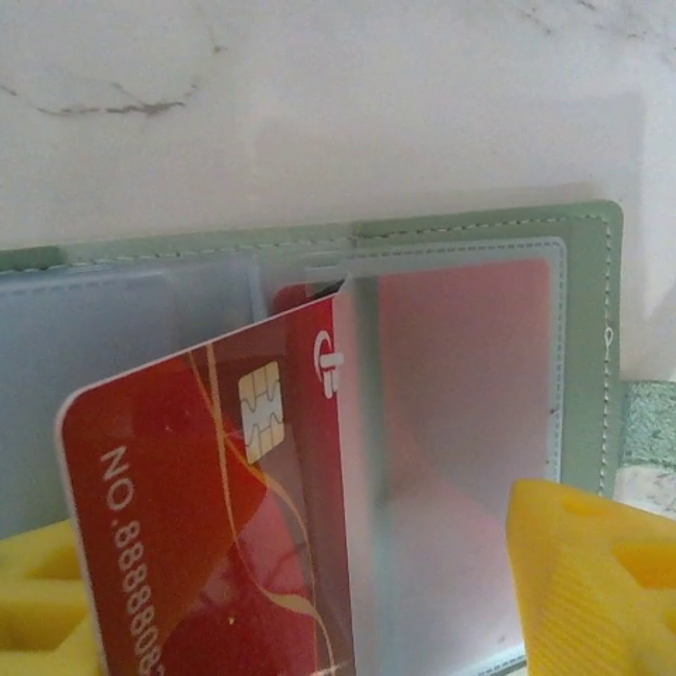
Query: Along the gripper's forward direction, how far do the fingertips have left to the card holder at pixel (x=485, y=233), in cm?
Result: around 3.3 centimeters
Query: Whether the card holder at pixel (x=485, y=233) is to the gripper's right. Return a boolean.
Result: true
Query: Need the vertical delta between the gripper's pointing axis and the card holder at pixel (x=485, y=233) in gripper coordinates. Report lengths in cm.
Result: 3.8 centimeters up
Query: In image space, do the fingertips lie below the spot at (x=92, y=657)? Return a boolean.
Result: false
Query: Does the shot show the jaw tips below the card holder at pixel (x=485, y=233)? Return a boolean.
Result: true
